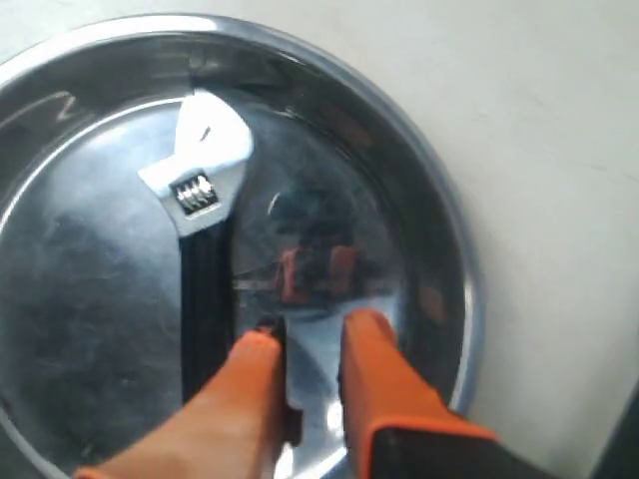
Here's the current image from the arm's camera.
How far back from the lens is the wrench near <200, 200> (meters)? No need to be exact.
From where the picture was taken, the wrench near <200, 200> is about 0.21 meters away.
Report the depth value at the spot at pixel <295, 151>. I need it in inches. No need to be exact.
The z-distance from the camera to the spot at pixel <295, 151> is 8 inches.
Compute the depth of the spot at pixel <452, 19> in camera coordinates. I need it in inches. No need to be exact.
The spot at pixel <452, 19> is at a depth of 8 inches.
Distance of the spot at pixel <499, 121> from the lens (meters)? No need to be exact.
Measured from the camera, the spot at pixel <499, 121> is 0.21 meters away.
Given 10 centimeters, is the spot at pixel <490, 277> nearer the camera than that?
No.
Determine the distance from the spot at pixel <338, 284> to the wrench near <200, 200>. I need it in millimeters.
Straight-line distance, the spot at pixel <338, 284> to the wrench near <200, 200>: 69 millimeters.
